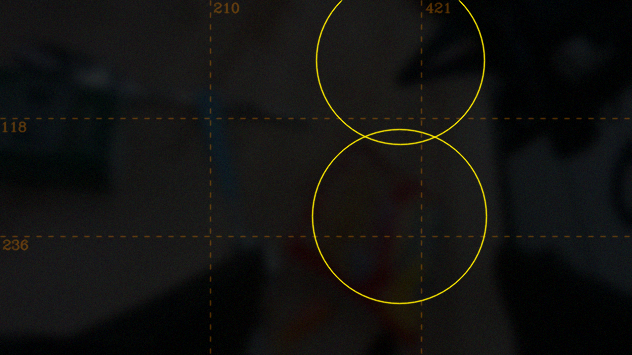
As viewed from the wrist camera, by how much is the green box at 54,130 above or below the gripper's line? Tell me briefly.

About 2.6 centimeters up.

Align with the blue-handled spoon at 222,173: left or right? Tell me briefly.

The answer is left.

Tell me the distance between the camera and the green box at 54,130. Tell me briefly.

18.4 centimeters, roughly.

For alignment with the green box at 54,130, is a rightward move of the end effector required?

no

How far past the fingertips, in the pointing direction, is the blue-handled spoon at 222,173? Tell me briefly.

14.0 centimeters from the fingertips.

